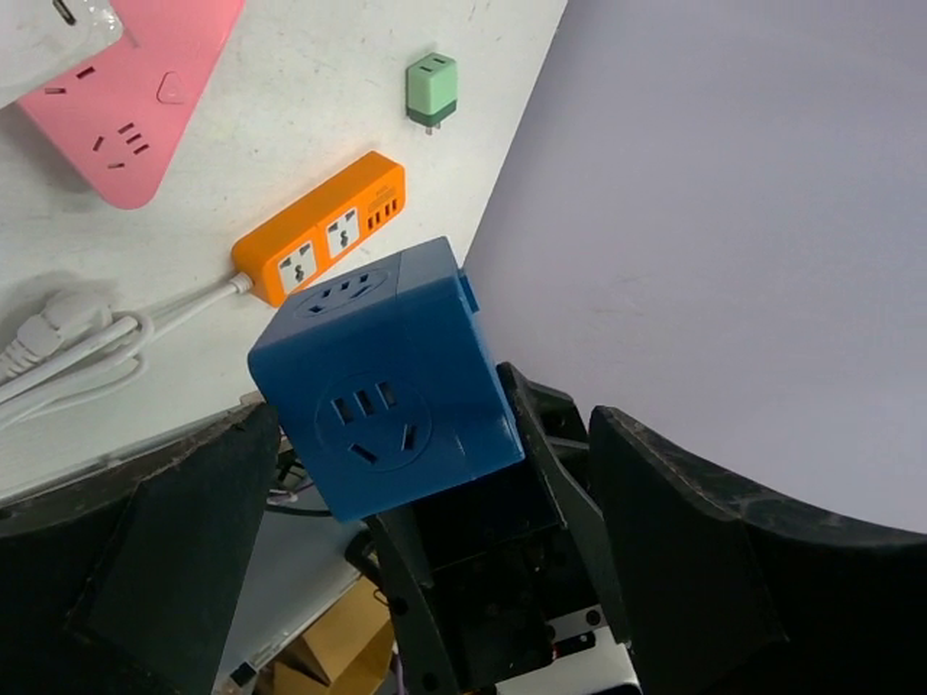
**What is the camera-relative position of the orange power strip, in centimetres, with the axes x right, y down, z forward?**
[-11.1, -8.1, 41.4]

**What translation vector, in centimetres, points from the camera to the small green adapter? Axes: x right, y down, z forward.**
[-1.9, -22.0, 45.4]

